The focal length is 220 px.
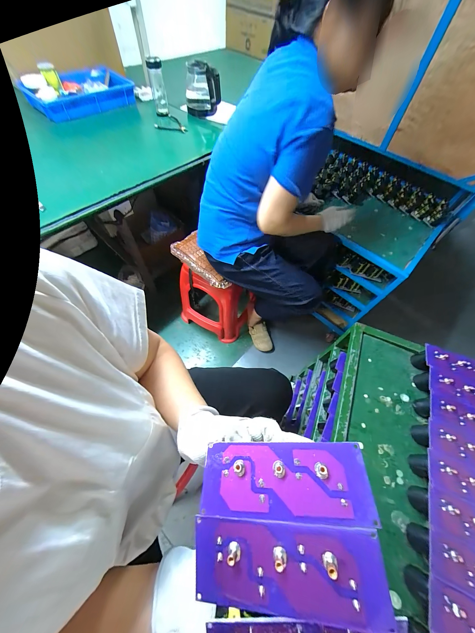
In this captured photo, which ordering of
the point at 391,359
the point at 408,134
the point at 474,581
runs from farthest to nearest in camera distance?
the point at 408,134 > the point at 391,359 > the point at 474,581

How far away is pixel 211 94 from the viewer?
110.9 cm

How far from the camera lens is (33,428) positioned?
0.548 ft

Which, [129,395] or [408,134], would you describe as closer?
[129,395]

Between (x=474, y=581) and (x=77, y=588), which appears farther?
(x=474, y=581)

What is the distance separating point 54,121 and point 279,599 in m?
1.626

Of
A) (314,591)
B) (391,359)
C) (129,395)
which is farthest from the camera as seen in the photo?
(391,359)

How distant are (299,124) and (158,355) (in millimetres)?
621

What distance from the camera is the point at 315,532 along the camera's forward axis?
0.523 feet

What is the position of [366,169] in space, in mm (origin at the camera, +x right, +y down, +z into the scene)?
(675, -773, 1131)

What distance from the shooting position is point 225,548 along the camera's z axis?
0.171m

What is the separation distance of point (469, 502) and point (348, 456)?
1.149ft

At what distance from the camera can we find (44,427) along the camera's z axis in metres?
0.173

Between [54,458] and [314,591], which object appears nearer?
[314,591]

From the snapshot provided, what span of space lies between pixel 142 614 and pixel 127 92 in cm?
186.6

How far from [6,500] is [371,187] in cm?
143.3

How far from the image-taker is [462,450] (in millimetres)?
372

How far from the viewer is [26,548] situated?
0.524 ft

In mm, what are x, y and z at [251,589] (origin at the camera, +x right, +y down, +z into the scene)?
(11, 202, 160)

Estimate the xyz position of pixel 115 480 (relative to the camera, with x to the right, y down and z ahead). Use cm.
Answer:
(-11.7, 15.9, 20.8)

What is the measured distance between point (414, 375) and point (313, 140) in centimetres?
60.9

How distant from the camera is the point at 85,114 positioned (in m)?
1.047

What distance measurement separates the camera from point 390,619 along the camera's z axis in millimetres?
138
